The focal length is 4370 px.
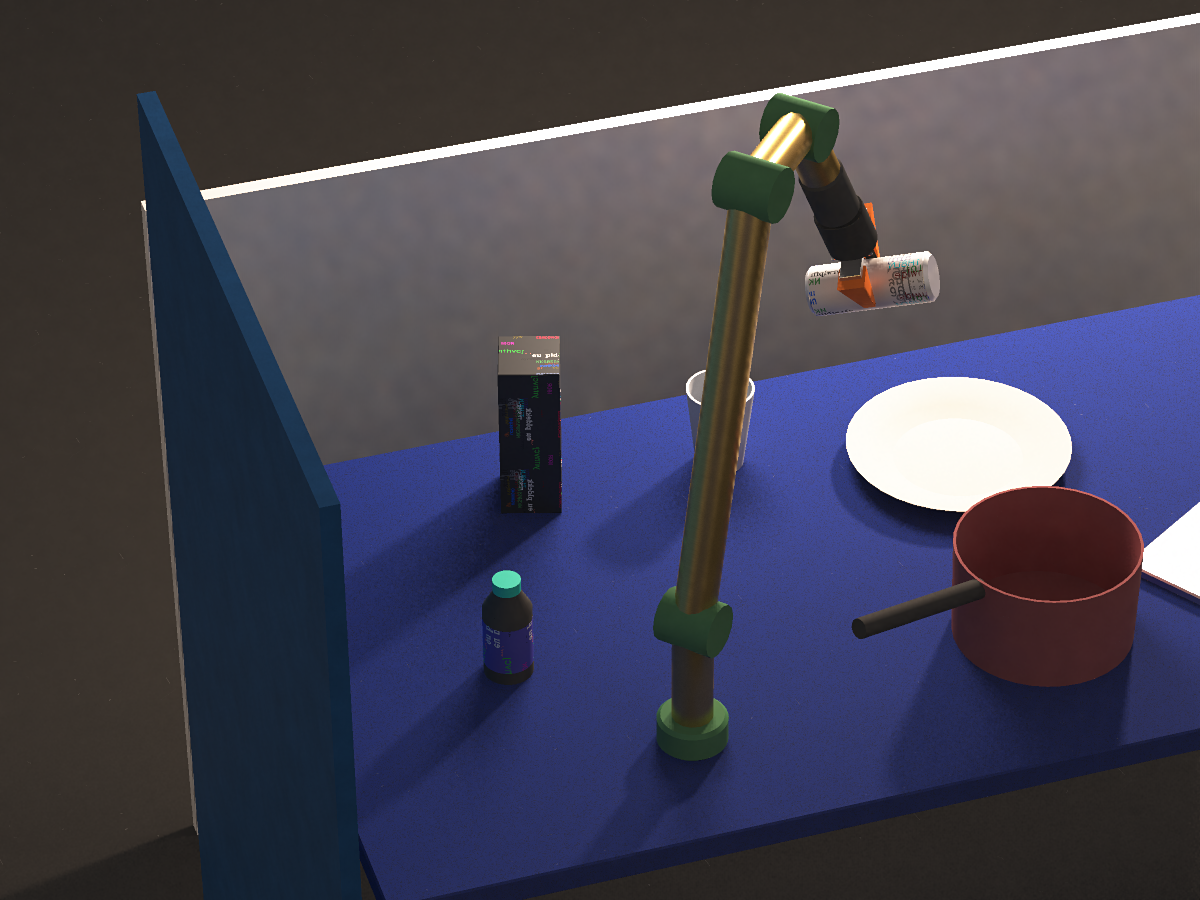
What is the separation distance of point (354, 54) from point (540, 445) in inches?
90.27

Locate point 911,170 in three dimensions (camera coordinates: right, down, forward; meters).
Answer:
(0.371, -0.333, 5.202)

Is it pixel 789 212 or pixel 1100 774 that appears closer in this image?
pixel 789 212

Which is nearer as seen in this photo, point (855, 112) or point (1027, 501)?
point (1027, 501)

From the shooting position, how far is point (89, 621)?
580.0cm

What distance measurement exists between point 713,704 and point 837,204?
52.8 centimetres

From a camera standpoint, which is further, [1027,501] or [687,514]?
[1027,501]

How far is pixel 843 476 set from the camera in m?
4.871

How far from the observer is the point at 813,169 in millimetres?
4404

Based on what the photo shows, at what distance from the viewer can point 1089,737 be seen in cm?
450.9

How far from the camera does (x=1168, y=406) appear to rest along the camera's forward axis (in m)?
4.973

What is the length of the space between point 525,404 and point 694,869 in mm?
898

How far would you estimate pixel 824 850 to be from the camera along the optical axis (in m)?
5.426

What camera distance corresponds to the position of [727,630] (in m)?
4.423

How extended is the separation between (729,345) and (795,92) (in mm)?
883

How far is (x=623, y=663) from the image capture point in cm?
461.2

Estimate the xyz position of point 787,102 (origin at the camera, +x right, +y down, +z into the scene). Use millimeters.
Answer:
(188, -348, 4373)
